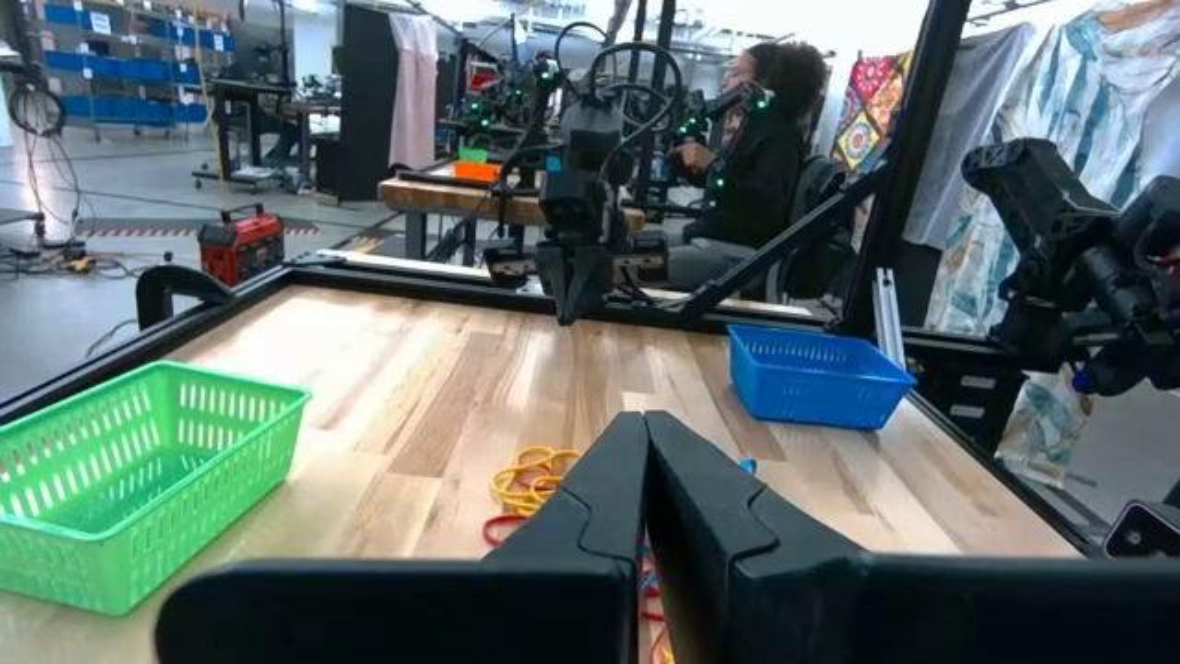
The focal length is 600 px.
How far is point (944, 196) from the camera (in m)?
3.251
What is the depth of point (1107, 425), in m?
2.173
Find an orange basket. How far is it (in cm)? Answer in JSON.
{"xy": [469, 172], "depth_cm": 201.5}
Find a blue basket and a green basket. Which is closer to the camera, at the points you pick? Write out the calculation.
Blue basket: at (817, 379), depth: about 53.4 cm
Green basket: at (137, 467), depth: about 36.7 cm
Depths: 36.7 < 53.4
Closer to the camera: green basket
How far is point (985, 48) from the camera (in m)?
3.098
